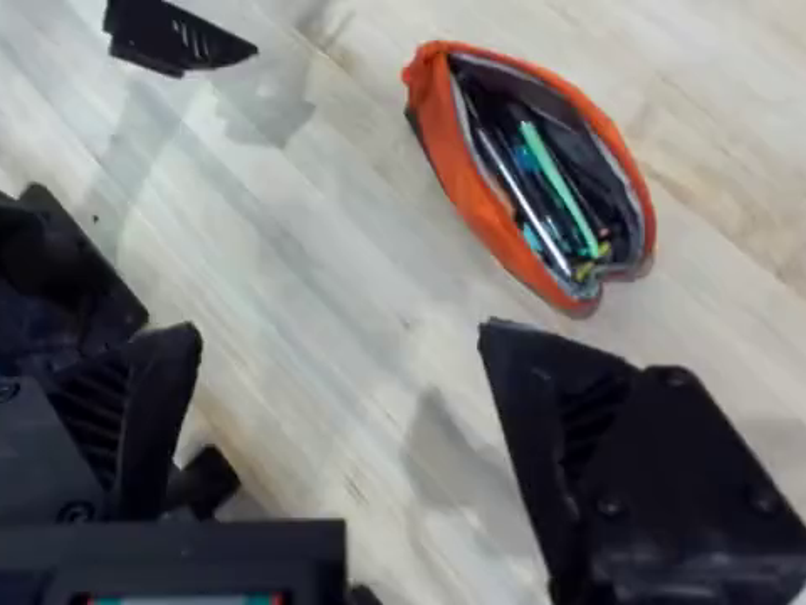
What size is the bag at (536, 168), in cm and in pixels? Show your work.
Actual span ≈ 20.6 cm
Opposite edges: (443, 42), (617, 277)
Apparent span = sqrt((617 - 443)^2 + (277 - 42)^2) = 292 px
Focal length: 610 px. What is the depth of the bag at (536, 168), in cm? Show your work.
Depth = focal length * actual span / apparent span = 610 * 20.6 / 292 = 43.0 cm
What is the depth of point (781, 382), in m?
0.425
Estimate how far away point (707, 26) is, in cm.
46.7
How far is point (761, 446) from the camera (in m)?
0.424
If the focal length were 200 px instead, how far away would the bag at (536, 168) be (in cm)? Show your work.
Depth = focal length * actual span / apparent span = 200 * 20.6 / 292 = 14.1 cm
